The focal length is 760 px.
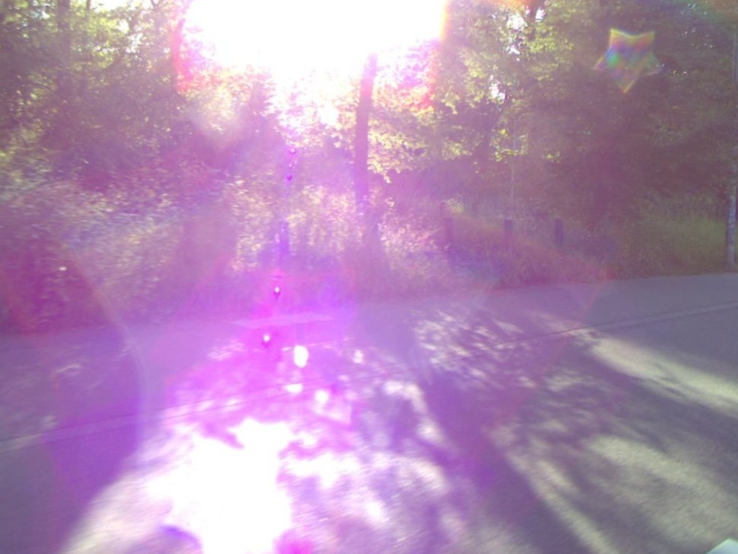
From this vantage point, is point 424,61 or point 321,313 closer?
point 321,313

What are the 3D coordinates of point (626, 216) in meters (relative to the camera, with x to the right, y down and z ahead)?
(5.10, -1.20, 15.80)

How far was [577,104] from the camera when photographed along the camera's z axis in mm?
16368

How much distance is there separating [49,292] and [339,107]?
268 inches

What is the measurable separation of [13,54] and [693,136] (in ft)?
44.7

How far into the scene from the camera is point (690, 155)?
14589 mm

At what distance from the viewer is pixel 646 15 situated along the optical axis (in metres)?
13.3

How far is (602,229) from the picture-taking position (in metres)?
14.3

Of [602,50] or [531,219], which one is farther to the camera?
[602,50]

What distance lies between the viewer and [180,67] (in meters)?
21.3

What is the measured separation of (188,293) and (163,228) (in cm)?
74

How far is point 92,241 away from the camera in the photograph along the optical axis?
299 inches

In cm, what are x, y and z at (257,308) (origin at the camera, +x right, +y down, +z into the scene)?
(-129, 35, 872)

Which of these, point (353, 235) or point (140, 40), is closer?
point (353, 235)

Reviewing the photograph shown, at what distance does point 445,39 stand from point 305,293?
727 centimetres

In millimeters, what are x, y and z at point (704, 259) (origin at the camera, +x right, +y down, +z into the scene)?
(6844, -402, 16510)

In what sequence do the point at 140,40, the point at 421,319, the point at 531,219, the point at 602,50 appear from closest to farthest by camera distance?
the point at 421,319 → the point at 531,219 → the point at 602,50 → the point at 140,40

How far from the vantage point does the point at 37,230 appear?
699 centimetres

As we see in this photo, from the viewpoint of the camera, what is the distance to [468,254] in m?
12.5

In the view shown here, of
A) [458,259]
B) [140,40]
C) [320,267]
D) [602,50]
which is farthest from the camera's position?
[140,40]

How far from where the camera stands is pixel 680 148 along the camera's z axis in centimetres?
1516

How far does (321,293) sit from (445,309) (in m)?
1.50

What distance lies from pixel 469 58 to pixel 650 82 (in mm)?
3501
